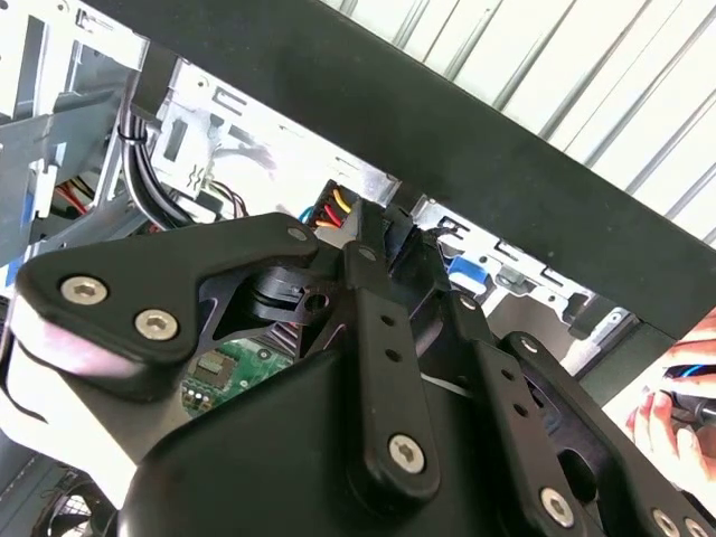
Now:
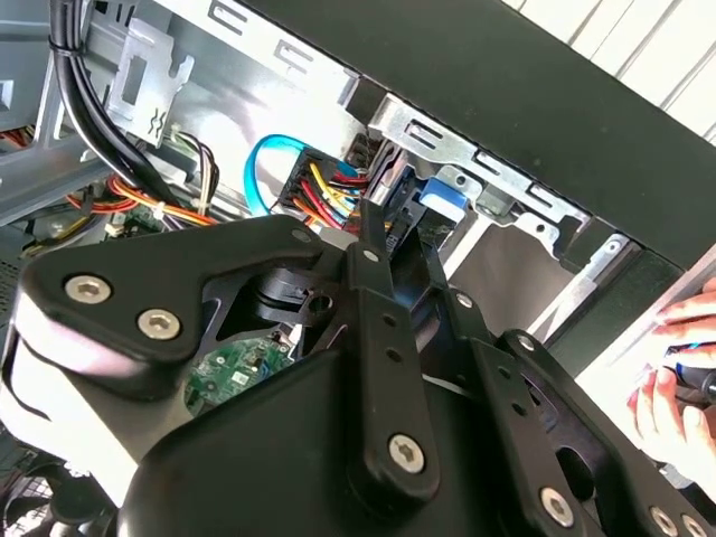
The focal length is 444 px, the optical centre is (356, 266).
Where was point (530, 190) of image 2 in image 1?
[544, 272]
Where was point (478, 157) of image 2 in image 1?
[499, 246]
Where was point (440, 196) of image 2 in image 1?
[465, 273]
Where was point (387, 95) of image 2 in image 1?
[423, 196]
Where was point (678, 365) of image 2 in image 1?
[673, 392]
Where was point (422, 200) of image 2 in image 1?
[449, 276]
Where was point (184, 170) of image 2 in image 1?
[213, 212]
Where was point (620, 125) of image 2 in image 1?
[622, 225]
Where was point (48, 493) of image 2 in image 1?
[85, 510]
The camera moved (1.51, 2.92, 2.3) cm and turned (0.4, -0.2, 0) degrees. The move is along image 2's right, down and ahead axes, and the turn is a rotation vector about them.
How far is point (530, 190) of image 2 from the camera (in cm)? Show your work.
Match in image 1: (544, 272)
Lens distortion: small
Corrected for the turn = (544, 272) rotated by (-0.4, 0.2, 0) degrees = (546, 275)
Disparity in y = 275 - 190 = 85 px
Pixels from centre = 275 - 266 = 9 px
Depth = (focal length × move down - pixels from centre × move ahead) / disparity = (444 × 2.92 - 9 × 2.3) / 85 = (1296.48 - 20.7) / 85 = 1275.78 / 85 = 15.0 cm
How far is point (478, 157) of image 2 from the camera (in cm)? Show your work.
Match in image 1: (499, 246)
Lens distortion: small
Corrected for the turn = (499, 246) rotated by (-0.4, 0.2, 0) degrees = (501, 249)
Disparity in y = 249 - 157 = 92 px
Pixels from centre = 249 - 266 = -17 px
Depth = (focal length × move down - pixels from centre × move ahead) / disparity = (444 × 2.92 - (-17) × 2.3) / 92 = (1296.48 - (-39.1)) / 92 = 1335.58 / 92 = 14.5 cm
